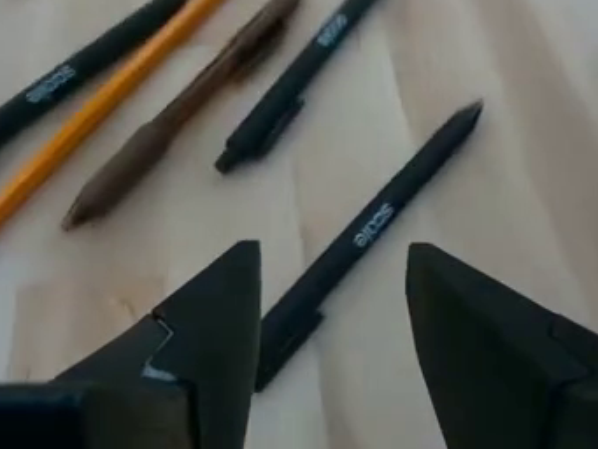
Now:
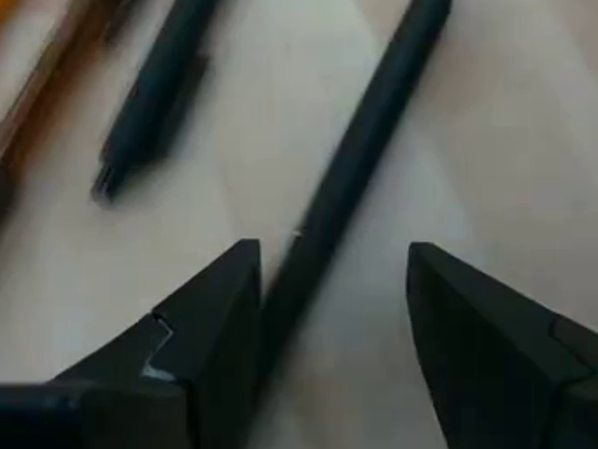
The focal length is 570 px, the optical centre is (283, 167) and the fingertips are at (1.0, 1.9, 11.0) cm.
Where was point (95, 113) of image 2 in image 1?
[225, 118]
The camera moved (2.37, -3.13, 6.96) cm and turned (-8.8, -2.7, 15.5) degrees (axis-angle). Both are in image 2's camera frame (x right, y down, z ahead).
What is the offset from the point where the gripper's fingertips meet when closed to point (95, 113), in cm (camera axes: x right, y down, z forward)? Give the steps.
Match in image 1: (225, 118)
Lens distortion: small
Corrected for the turn = (225, 118) rotated by (8.8, 2.7, -15.5) degrees = (228, 44)
Disparity in x = 228 − 95 = 133 px
Pixels from centre = 228 − 283 = -55 px
Depth = (focal length × move right − pixels from centre × move ahead) / disparity = (570 × 2.37 − (-55) × 6.96) / 133 = (1350.9 − (-382.8)) / 133 = 1733.7 / 133 = 13.0 cm
Right of the camera = (x − centre x) × depth / focal length = (95 − 283) × 13.0 / 570 = -4.3 cm
Down from the camera = (y − centre y) × depth / focal length = (113 − 167) × 13.0 / 570 = -1.2 cm
Offset = (right, down, depth) − fingertips = (-4.3, -1.2, 13.0) − (1.0, 1.9, 11.0) = (-5.3, -3.1, 2.0) cm
Between the fingers? no
